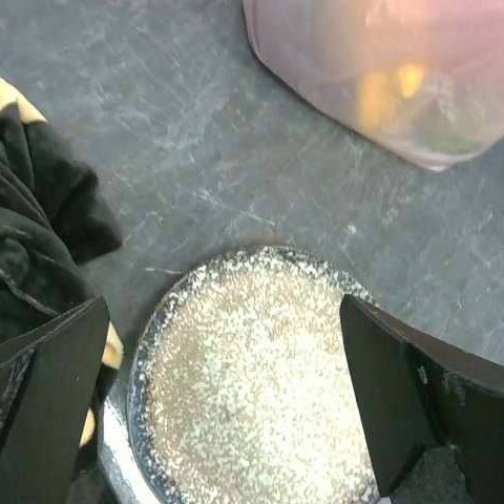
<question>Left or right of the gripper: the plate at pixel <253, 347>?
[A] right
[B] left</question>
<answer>[A] right</answer>
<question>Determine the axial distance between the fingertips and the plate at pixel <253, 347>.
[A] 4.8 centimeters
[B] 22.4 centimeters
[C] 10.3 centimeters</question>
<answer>[C] 10.3 centimeters</answer>
